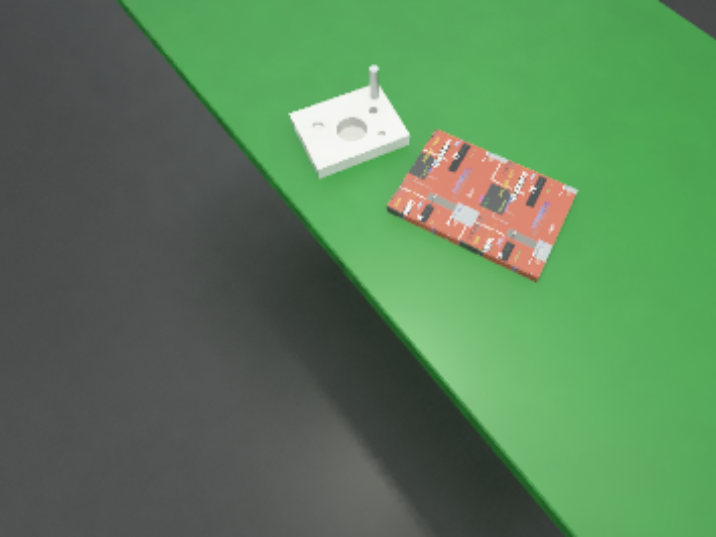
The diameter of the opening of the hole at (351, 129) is 4 cm.
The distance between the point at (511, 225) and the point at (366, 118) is 21 cm.
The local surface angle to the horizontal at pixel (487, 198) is 0°.
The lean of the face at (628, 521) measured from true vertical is 90°.
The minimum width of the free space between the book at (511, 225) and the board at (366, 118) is 2 cm.
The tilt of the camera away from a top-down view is 25°.
